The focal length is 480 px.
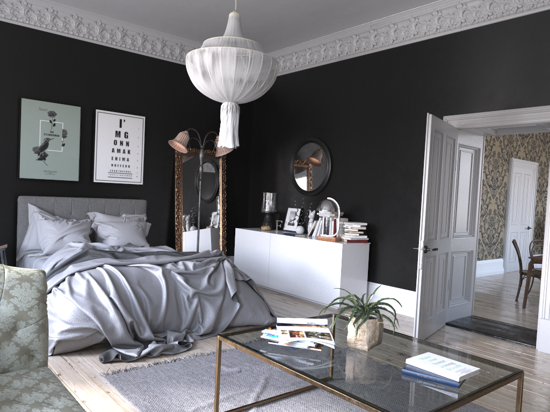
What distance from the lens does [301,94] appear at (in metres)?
7.76

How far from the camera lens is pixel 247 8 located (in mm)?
6262

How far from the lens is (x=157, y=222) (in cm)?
766

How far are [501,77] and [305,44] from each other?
128 inches

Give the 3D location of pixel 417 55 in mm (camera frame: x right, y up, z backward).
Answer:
(1827, 2052, -6101)

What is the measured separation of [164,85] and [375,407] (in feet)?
21.7

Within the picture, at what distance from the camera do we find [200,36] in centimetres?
751

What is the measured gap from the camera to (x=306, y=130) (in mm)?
7660

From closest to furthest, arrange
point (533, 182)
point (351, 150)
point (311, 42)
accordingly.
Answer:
point (351, 150) → point (311, 42) → point (533, 182)

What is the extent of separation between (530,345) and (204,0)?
18.3ft

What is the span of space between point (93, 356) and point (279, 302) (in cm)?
293

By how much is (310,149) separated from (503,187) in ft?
16.9

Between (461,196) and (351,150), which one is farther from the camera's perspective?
(351,150)

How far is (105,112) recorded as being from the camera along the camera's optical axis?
696 centimetres

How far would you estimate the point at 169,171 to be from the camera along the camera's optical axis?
25.4 ft

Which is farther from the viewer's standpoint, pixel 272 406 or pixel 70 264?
pixel 70 264

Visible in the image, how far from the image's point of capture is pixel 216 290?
5.04 metres

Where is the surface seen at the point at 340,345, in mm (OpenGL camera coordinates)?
(407, -803, -2945)

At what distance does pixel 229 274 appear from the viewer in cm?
526

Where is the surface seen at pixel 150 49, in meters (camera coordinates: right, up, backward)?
(-1.92, 2.56, -7.33)

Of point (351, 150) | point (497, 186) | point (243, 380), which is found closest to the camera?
point (243, 380)

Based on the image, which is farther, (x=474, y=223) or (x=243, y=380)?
(x=474, y=223)

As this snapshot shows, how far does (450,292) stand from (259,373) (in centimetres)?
310
